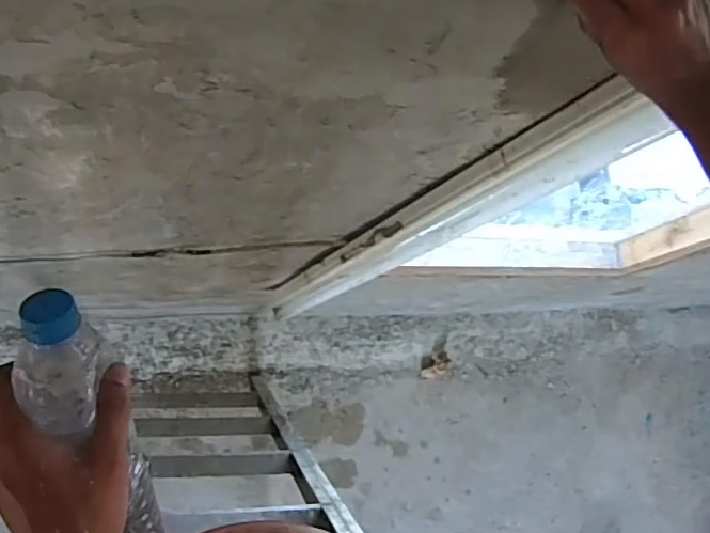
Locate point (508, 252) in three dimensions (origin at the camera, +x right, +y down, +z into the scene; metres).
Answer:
(0.338, -0.032, 1.425)

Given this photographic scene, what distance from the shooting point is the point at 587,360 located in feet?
8.643

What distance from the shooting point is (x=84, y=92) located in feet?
1.690

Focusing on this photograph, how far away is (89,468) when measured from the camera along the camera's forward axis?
1.034 feet

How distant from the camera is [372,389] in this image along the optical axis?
2337 millimetres

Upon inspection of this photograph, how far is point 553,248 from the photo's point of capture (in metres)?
1.477

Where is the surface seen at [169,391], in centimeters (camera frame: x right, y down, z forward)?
(-61.8, 41.8, 211.5)

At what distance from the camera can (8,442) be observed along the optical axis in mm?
308

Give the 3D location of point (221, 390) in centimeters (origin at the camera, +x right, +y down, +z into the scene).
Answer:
(-45.1, 41.9, 217.6)

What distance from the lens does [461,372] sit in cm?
243.2

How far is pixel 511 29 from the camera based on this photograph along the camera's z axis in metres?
0.464

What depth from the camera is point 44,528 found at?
29.0cm
